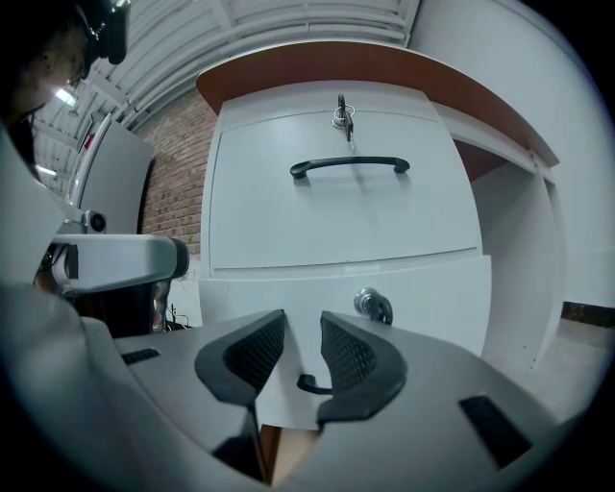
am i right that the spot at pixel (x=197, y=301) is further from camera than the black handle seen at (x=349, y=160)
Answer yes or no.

yes

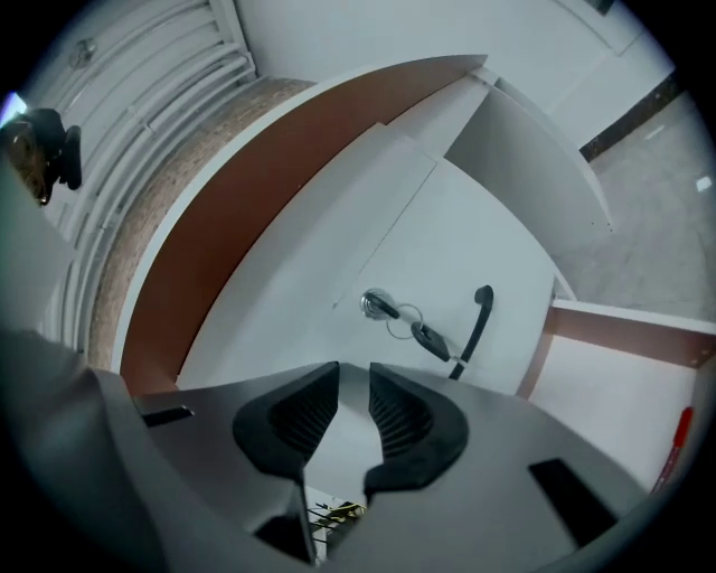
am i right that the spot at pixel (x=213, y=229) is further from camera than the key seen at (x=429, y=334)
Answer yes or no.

no

